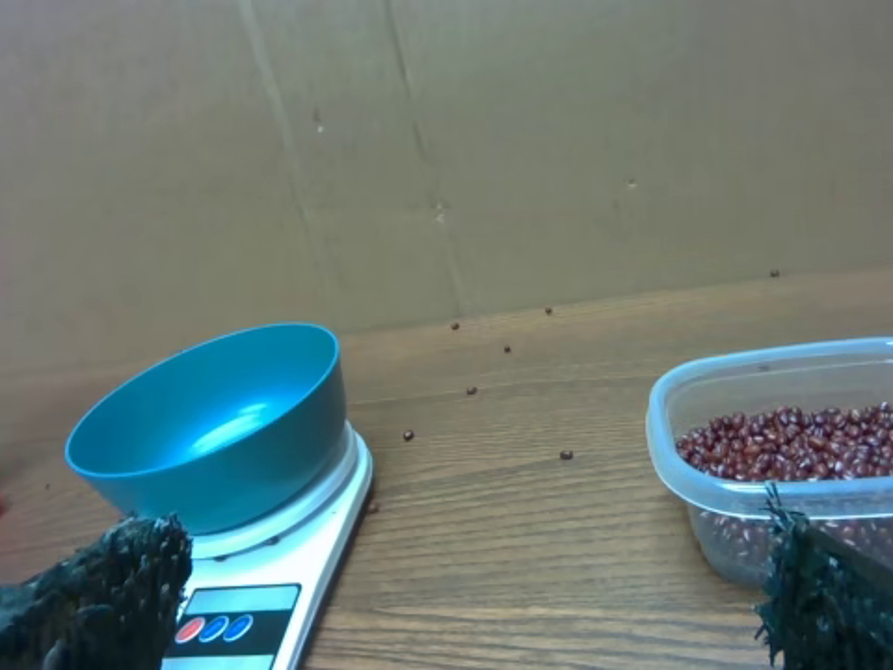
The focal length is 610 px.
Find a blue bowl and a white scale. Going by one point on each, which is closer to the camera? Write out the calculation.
Blue bowl: at (218, 397), depth ≈ 44.9 cm
White scale: at (263, 564), depth ≈ 34.2 cm
Compare the depths: 34.2 < 44.9
Closer to the camera: white scale
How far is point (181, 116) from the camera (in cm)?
61.0
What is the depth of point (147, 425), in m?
0.416
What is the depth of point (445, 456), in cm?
43.5
